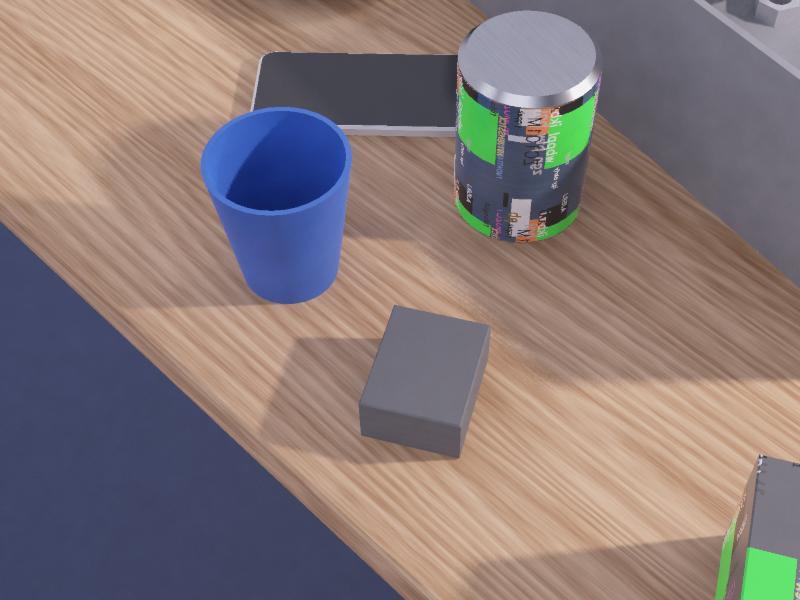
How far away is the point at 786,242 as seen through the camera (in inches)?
25.12

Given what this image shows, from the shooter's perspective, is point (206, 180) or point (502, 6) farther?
point (502, 6)

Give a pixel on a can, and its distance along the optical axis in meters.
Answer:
(524, 124), 0.592 meters

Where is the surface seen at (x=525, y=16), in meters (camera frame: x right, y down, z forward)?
(0.066, -0.148, 0.620)

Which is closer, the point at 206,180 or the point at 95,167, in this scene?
the point at 206,180

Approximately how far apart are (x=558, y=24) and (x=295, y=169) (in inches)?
6.25

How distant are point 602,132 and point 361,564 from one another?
80.3 centimetres

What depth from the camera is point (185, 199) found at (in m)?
0.694

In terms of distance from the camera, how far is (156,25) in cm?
79.1

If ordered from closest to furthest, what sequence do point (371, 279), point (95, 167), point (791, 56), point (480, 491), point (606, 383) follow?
point (480, 491)
point (606, 383)
point (371, 279)
point (95, 167)
point (791, 56)

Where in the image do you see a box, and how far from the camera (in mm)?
(425, 381), 576 mm

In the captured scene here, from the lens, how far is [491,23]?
0.617m

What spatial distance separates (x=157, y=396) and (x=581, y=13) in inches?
38.78

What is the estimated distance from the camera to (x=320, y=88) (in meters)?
0.739

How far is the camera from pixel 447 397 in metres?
0.570

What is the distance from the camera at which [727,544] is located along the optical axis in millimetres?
536

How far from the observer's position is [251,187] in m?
0.642

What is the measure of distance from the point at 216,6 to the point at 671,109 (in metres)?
0.321

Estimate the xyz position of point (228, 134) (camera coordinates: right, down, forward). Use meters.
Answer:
(-0.088, -0.085, 0.612)
